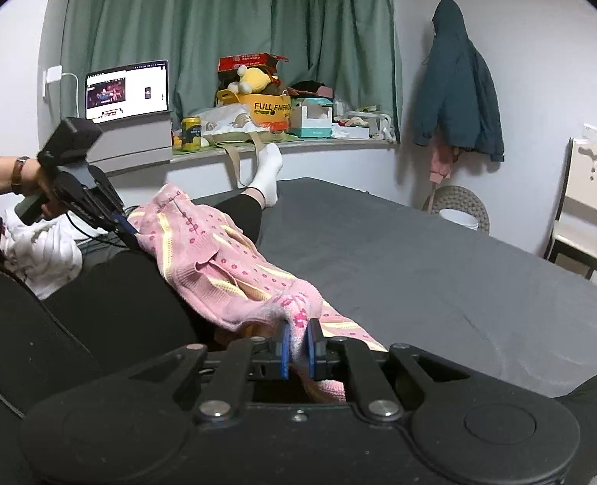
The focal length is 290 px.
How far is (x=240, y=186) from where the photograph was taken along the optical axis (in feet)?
3.52

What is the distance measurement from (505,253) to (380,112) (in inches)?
47.56

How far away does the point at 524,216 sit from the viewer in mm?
1452

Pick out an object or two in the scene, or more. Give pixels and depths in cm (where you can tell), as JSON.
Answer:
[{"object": "laptop", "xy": [127, 91], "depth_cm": 78.3}, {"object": "hanging jacket", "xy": [457, 87], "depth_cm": 121.8}, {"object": "sweater", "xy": [217, 269]}]

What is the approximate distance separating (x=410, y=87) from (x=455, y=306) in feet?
5.75

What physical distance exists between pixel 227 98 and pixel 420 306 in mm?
1486

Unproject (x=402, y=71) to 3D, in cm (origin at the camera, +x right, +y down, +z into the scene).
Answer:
(68.2, -114.5, 154.6)

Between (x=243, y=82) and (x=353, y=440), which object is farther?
(x=243, y=82)

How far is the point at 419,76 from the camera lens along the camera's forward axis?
5.475 ft

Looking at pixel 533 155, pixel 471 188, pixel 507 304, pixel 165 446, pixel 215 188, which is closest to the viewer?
pixel 165 446

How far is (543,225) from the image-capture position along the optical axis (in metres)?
1.35

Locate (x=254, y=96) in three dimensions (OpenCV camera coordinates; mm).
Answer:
(-238, -795, 1385)

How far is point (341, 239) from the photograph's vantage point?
66.7 cm

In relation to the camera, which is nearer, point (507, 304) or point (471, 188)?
point (507, 304)

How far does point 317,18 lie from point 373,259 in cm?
195.3

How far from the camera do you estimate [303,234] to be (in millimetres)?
695

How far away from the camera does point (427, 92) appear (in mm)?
1259

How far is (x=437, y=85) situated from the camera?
1222 mm
